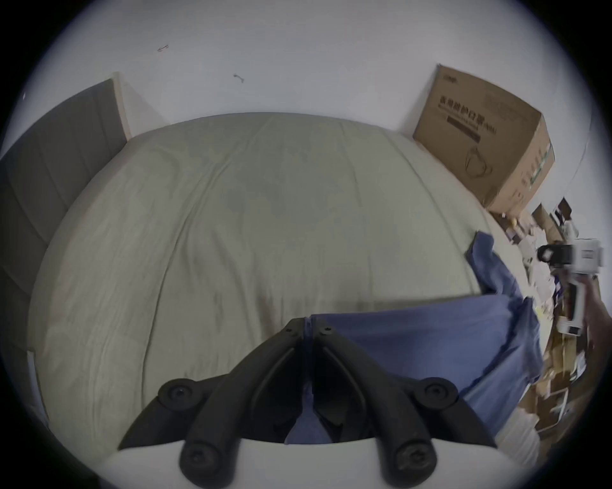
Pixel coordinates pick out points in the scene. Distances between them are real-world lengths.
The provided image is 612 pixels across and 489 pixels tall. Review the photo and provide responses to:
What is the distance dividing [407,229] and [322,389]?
0.961 ft

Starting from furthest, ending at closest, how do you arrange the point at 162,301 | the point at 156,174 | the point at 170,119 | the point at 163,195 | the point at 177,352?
1. the point at 170,119
2. the point at 156,174
3. the point at 163,195
4. the point at 162,301
5. the point at 177,352

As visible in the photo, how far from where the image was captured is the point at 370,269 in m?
0.230

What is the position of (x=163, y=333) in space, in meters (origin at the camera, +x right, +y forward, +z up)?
(-0.156, 0.142, -0.097)

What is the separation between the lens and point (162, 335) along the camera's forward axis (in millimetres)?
140

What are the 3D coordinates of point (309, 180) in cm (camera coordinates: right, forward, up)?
(0.7, 32.9, 12.2)

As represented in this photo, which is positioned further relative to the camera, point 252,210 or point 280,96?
point 280,96

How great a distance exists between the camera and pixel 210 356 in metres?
0.142

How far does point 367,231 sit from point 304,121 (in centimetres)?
55.6

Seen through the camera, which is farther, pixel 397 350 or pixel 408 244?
pixel 408 244

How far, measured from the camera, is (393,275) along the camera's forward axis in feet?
0.750

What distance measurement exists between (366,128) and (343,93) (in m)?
0.197

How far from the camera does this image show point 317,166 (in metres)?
0.371

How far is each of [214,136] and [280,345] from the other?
57.8cm

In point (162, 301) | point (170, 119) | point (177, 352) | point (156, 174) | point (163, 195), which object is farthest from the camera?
point (170, 119)

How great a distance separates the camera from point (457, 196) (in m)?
0.445

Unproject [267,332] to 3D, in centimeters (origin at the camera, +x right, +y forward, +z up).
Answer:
(-3.9, 16.7, -8.8)

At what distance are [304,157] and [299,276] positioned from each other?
0.298 meters

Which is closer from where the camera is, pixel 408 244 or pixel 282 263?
pixel 282 263

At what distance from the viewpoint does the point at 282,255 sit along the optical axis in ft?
0.735

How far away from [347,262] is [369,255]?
0.037 meters

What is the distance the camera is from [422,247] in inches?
10.63

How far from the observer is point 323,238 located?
25.0 centimetres
